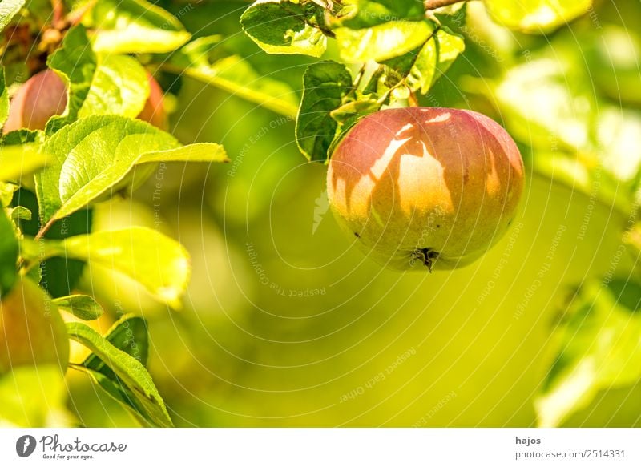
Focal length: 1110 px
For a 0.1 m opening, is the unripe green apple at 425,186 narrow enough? Yes
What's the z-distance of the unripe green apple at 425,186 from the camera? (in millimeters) 385 mm
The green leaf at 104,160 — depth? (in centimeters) 41 cm
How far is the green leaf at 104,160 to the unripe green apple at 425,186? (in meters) 0.12 m
